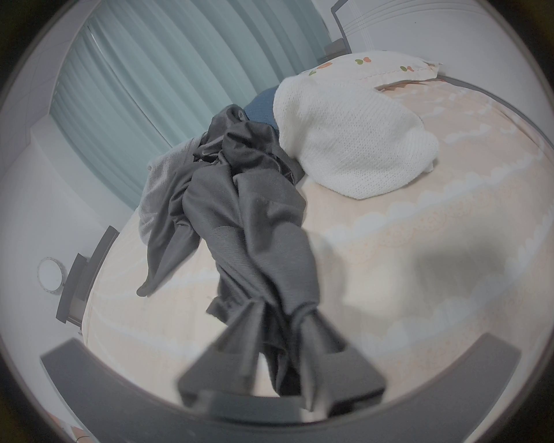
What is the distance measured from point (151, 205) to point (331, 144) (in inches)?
12.21

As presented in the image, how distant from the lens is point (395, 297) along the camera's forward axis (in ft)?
0.21

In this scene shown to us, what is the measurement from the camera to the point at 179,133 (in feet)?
3.85

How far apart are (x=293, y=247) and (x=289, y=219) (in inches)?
1.12

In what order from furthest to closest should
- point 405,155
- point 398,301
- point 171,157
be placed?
1. point 171,157
2. point 405,155
3. point 398,301

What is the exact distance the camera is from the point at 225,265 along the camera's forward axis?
110 millimetres

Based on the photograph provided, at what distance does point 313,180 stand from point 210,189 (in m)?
0.12

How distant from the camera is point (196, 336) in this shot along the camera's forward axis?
104mm

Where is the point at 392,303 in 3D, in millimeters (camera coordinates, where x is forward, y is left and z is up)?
(64, -66, -46)

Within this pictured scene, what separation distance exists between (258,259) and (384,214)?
0.322 ft

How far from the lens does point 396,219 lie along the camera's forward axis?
0.09 metres

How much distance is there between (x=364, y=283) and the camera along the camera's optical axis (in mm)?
79

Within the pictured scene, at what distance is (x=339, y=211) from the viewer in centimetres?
11.9

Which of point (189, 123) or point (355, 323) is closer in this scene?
point (355, 323)

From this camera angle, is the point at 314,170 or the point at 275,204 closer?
the point at 275,204

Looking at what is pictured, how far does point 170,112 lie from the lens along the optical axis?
99.7 cm

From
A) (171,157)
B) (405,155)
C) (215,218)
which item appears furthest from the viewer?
(171,157)

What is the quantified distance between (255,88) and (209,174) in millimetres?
1259

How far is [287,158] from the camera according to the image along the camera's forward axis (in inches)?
5.90

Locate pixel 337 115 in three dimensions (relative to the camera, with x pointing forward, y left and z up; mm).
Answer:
(94, -46, 81)

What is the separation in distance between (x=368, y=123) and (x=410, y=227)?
0.08m

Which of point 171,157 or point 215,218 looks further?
point 171,157

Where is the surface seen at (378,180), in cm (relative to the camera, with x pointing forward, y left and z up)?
(10.4, -8.3, 3.3)
